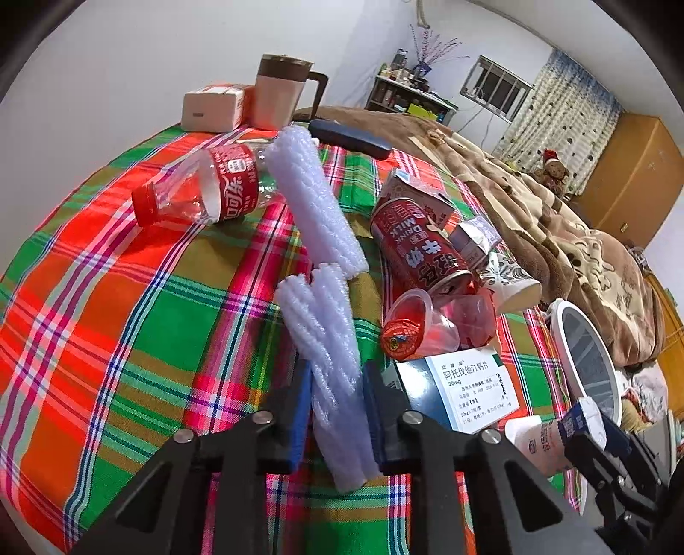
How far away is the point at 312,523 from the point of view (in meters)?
0.088

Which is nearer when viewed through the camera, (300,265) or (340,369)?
(340,369)

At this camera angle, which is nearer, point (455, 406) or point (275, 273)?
point (455, 406)

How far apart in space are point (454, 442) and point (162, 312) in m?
0.157

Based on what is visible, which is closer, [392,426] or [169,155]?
[392,426]

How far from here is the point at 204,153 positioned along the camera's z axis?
0.147m

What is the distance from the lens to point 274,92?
1.019 ft

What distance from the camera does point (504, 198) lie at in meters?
0.719

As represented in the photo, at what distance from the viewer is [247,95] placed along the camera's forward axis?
30.6cm

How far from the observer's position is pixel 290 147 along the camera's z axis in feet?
0.474

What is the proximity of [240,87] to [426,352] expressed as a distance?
452 millimetres

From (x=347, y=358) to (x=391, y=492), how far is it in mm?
78

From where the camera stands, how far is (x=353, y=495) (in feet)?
0.337

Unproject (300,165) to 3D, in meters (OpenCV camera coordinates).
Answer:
(-0.024, -0.085, 0.150)

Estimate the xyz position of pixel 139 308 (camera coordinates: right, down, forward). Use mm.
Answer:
(-119, 5, 124)

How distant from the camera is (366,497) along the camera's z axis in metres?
0.103

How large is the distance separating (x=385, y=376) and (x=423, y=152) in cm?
67.3

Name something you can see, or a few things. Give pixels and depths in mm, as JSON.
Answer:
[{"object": "table", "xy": [128, 308], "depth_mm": 121}, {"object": "foam sleeve", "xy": [329, 363], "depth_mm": 116}]
